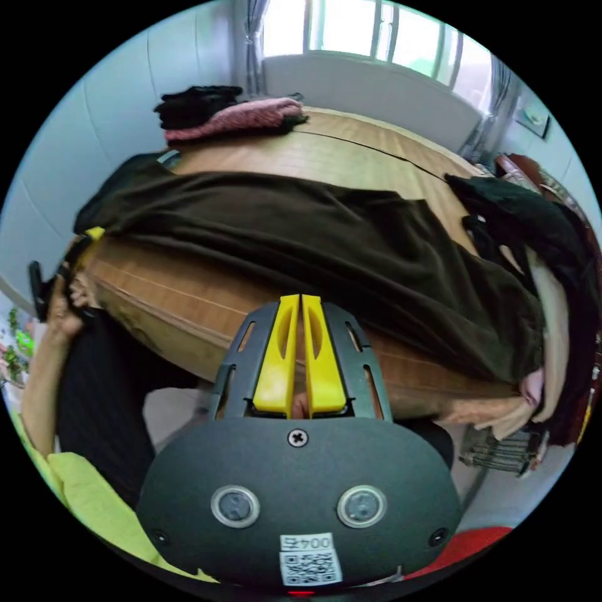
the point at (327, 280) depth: 21 cm
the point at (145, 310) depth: 20 cm
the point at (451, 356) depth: 18 cm
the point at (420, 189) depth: 38 cm
